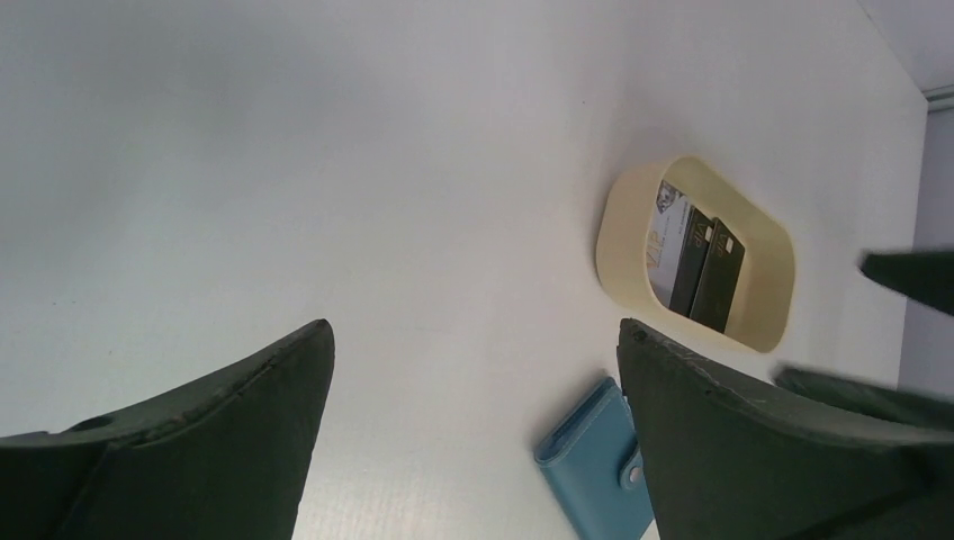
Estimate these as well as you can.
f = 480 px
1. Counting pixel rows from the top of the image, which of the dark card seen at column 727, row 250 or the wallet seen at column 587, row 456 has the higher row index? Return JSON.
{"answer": "the wallet"}
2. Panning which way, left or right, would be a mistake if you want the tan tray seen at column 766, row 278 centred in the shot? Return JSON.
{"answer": "left"}
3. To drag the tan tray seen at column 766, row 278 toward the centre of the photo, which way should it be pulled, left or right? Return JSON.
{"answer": "left"}
